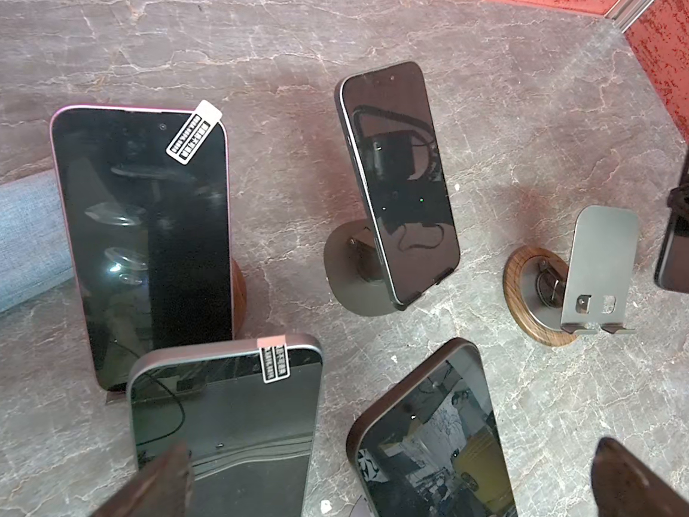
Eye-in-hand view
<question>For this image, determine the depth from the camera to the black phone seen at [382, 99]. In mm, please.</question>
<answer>Estimated at 256 mm.</answer>
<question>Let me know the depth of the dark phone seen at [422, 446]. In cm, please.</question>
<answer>17.1 cm, roughly.</answer>
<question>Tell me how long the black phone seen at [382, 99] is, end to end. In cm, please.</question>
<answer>14.4 cm, roughly.</answer>
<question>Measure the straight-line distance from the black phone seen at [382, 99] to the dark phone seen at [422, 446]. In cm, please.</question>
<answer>Straight line: 18.5 cm.</answer>
